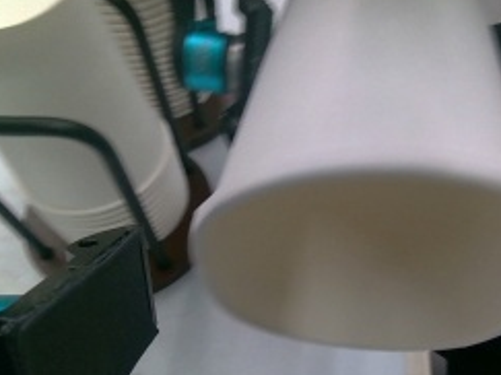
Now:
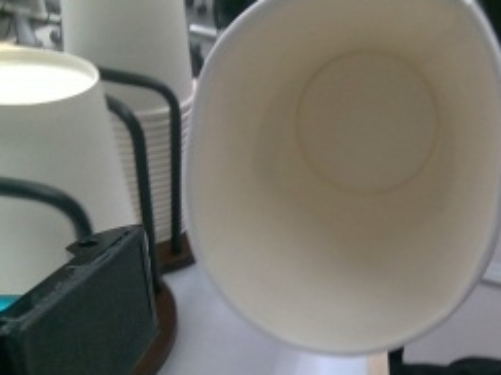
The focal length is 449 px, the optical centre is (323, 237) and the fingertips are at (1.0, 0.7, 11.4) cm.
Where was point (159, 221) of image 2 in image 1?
[174, 97]
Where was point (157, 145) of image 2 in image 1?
[154, 17]
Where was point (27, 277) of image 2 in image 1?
[73, 202]
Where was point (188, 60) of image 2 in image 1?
out of view
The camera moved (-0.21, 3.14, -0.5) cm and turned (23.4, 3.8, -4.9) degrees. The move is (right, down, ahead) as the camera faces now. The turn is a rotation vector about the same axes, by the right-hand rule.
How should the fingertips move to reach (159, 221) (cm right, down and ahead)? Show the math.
Match in image 1: (174, 97)
Lens distortion: small
With the camera's turn undone = (174, 97) rotated by (-23.4, -3.8, 4.9) degrees = (152, 271)
Disparity in y = 271 − 221 = 50 px
Pixels from centre = 271 − 237 = 34 px
Depth = (focal length × move down − pixels from centre × move ahead) ÷ disparity = (449 × 3.14 − 34 × (-0.5)) ÷ 50 = (1409.86 − (-17)) ÷ 50 = 1426.86 ÷ 50 = 28.5 cm
Right of the camera = (x − centre x) × depth ÷ focal length = (159 − 323) × 28.5 ÷ 449 = -10.4 cm
Down from the camera = (y − centre y) × depth ÷ focal length = (221 − 237) × 28.5 ÷ 449 = -1.0 cm
Offset = (right, down, depth) − fingertips = (-10.4, -1.0, 28.5) − (1.0, 0.7, 11.4) = (-11.4, -1.7, 17.1) cm
Between the fingers? no
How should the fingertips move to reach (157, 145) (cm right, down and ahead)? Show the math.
Match in image 1: (154, 17)
Lens distortion: small
With the camera's turn undone = (154, 17) rotated by (-23.4, -3.8, 4.9) degrees = (150, 200)
Disparity in y = 200 − 145 = 55 px
Pixels from centre = 200 − 237 = -37 px
Depth = (focal length × move down − pixels from centre × move ahead) ÷ disparity = (449 × 3.14 − (-37) × (-0.5)) ÷ 55 = (1409.86 − 18.5) ÷ 55 = 1391.36 ÷ 55 = 25.3 cm
Right of the camera = (x − centre x) × depth ÷ focal length = (157 − 323) × 25.3 ÷ 449 = -9.4 cm
Down from the camera = (y − centre y) × depth ÷ focal length = (145 − 237) × 25.3 ÷ 449 = -5.2 cm
Offset = (right, down, depth) − fingertips = (-9.4, -5.2, 25.3) − (1.0, 0.7, 11.4) = (-10.4, -5.9, 13.9) cm
Between the fingers? no
